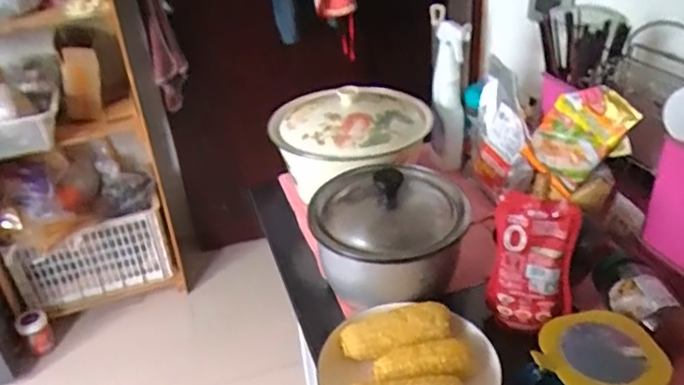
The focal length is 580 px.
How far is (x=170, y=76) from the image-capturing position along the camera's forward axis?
5.017ft

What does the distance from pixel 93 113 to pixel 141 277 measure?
1.864 ft

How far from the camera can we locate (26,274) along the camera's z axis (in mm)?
1623

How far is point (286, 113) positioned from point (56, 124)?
734 mm

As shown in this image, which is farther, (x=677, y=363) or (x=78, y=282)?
(x=78, y=282)

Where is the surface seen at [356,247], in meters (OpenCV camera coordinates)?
(0.018, 0.068, 0.713)

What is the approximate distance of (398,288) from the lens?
71.0cm

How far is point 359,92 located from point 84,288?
1237mm

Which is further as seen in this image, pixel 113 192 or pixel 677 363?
pixel 113 192

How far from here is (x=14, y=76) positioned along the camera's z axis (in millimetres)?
1416

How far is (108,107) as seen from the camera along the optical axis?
1.464m

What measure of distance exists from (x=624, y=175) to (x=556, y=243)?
220 millimetres

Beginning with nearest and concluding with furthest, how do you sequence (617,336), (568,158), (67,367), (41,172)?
(617,336) < (568,158) < (41,172) < (67,367)

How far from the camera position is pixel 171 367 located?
65.04 inches

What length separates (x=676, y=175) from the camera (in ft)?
2.163

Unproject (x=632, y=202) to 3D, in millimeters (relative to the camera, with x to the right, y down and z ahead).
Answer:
(404, 14, 800)

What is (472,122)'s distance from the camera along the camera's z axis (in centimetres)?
101.4

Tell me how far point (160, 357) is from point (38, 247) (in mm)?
460

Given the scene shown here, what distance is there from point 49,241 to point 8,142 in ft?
1.108

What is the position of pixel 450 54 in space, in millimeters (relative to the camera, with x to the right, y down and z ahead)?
(176, -223, 931)

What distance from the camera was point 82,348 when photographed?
1.718 meters

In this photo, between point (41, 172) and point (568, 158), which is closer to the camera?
point (568, 158)

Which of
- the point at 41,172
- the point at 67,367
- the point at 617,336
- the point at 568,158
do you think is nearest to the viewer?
the point at 617,336
